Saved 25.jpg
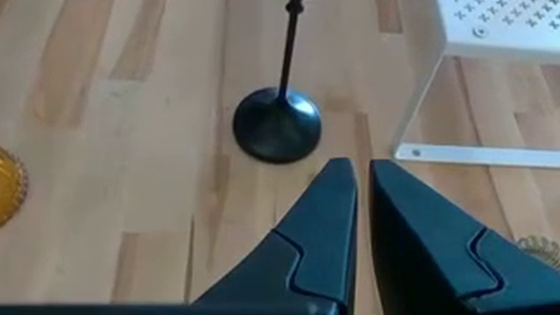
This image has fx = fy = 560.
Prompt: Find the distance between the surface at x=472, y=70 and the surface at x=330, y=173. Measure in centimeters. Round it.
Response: 44

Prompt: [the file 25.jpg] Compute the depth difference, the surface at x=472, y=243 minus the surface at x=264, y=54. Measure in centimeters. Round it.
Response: -41

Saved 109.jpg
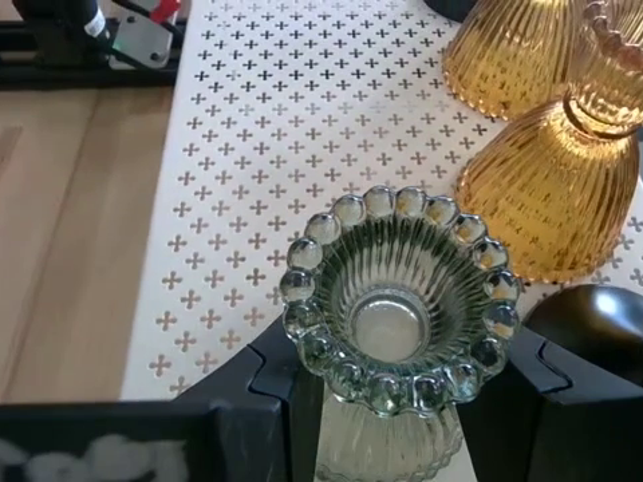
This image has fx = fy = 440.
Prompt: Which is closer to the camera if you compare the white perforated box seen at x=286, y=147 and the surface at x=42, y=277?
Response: white perforated box seen at x=286, y=147

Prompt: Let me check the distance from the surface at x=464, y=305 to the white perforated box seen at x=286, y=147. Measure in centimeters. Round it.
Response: 14

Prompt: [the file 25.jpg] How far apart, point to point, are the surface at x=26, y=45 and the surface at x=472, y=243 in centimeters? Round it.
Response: 46

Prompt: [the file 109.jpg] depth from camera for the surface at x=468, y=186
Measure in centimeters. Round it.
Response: 17

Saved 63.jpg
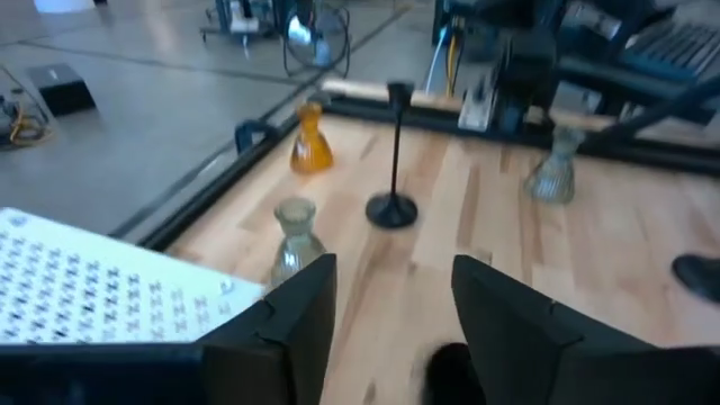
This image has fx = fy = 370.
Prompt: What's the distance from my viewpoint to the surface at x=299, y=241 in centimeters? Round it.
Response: 36

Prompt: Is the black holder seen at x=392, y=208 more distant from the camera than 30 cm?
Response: yes

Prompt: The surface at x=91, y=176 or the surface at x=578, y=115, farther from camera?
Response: surface at x=91, y=176

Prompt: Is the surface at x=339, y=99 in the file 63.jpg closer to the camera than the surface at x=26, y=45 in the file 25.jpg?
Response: no

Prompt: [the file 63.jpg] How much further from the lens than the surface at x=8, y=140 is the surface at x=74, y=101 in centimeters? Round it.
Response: 34

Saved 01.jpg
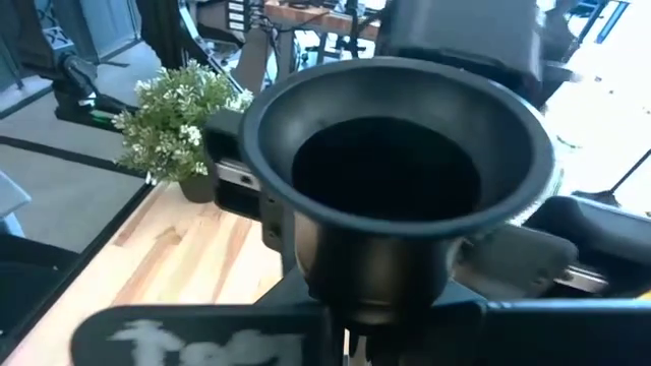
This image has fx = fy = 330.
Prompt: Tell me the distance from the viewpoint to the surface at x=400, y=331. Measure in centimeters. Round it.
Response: 6

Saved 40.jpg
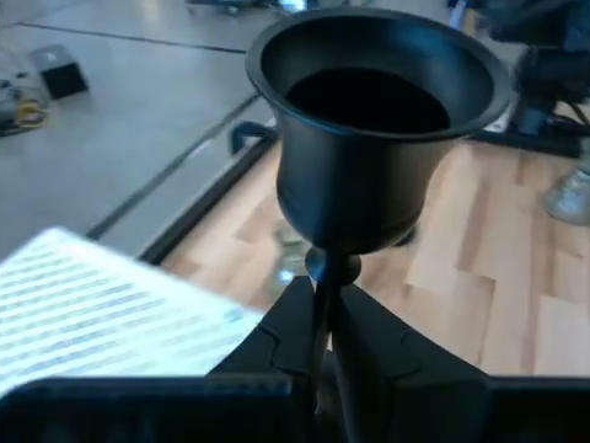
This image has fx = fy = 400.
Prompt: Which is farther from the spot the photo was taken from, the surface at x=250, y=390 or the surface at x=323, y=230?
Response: surface at x=323, y=230

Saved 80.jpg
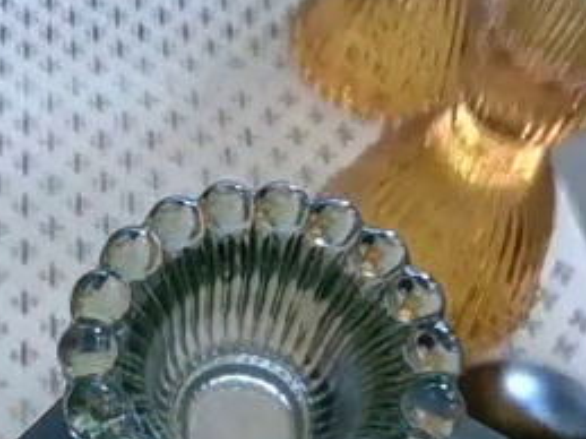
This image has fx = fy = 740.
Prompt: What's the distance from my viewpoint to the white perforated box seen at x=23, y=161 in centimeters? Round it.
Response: 22

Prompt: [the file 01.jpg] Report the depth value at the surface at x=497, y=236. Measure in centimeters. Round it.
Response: 11

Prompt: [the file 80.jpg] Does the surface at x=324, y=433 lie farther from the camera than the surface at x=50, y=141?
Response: no

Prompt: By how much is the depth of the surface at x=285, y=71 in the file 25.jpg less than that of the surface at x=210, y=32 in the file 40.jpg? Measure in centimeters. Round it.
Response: 327

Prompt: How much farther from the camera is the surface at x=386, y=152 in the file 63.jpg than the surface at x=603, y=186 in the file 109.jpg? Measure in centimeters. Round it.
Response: 46

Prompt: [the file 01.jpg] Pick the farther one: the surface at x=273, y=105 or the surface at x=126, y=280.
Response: surface at x=126, y=280

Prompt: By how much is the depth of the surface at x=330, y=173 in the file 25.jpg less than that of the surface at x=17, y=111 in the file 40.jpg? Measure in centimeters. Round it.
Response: 252

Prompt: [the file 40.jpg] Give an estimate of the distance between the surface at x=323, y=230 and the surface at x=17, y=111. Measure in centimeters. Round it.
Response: 324

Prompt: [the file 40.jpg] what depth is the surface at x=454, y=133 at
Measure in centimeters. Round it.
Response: 7

